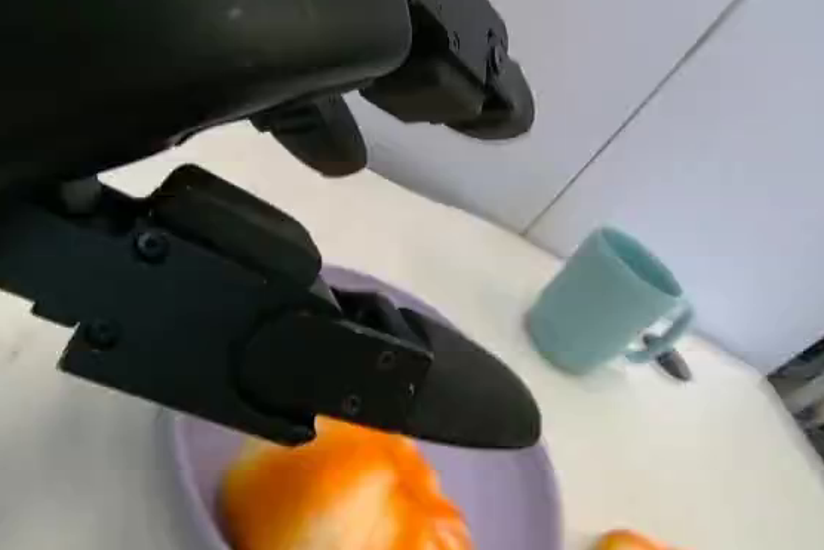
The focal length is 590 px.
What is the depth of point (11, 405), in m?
0.221
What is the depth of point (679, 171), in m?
0.559
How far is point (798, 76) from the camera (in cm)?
49.7
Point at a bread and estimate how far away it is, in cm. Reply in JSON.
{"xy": [340, 506], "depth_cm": 20.3}
